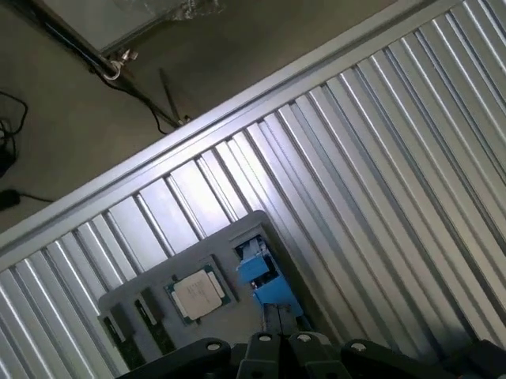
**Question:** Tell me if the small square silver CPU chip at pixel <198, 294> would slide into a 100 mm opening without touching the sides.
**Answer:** Yes.

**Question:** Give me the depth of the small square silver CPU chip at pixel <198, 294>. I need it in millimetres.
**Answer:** 314 mm.

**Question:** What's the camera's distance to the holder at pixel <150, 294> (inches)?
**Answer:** 12.7 in.

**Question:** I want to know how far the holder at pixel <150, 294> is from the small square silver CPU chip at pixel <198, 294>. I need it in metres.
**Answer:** 0.053 m.

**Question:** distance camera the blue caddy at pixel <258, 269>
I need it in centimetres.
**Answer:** 17.4 cm.

